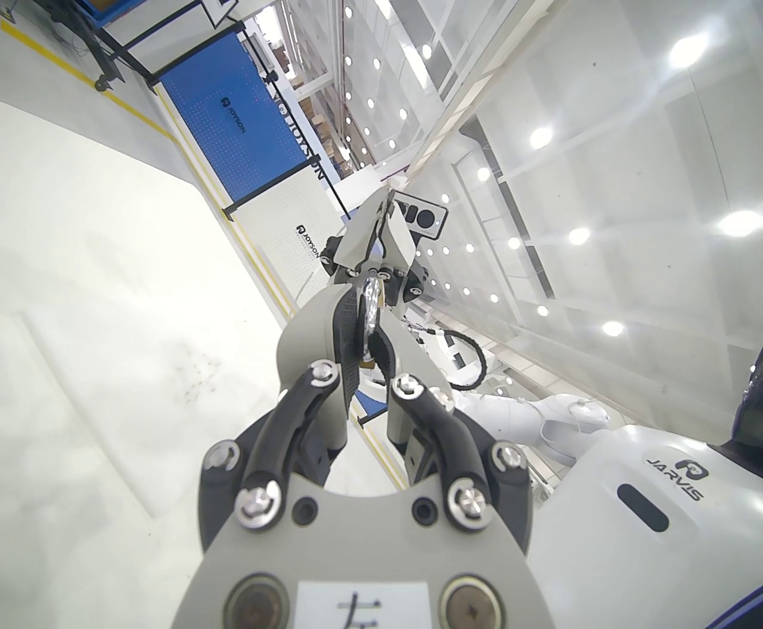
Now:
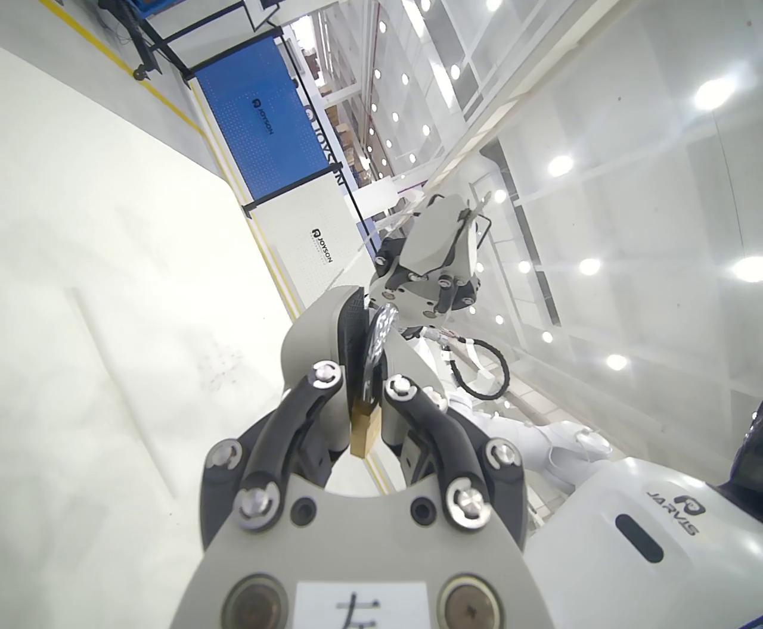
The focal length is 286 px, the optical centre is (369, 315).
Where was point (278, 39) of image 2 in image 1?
[241, 35]
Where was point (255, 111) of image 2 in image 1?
[225, 110]
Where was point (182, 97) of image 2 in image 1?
[149, 104]
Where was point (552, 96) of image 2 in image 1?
[526, 67]
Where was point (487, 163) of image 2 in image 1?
[467, 142]
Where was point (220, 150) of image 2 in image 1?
[194, 154]
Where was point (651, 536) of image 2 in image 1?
[654, 504]
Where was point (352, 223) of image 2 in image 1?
[336, 216]
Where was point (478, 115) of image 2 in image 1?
[454, 93]
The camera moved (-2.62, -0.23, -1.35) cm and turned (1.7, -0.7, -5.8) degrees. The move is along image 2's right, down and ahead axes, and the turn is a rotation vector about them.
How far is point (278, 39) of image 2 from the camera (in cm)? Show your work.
Same point in image 1: (241, 35)
Lens distortion: too large to triangulate
Depth by eye ~ 270.1 cm
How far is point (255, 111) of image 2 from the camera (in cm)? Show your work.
Same point in image 1: (225, 110)
Lens distortion: too large to triangulate
Depth by eye ~ 283.8 cm
